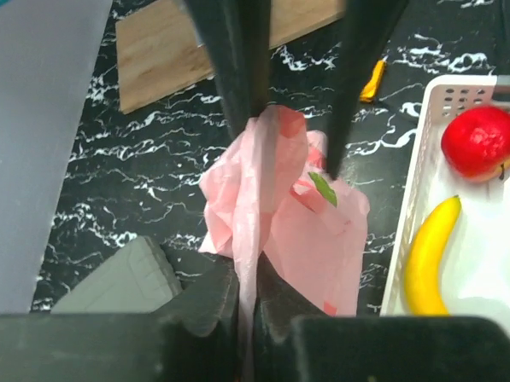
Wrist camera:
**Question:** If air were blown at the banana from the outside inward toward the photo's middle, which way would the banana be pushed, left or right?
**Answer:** left

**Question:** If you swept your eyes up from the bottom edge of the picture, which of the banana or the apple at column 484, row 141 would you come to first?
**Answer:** the banana

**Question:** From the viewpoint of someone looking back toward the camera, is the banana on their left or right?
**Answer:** left

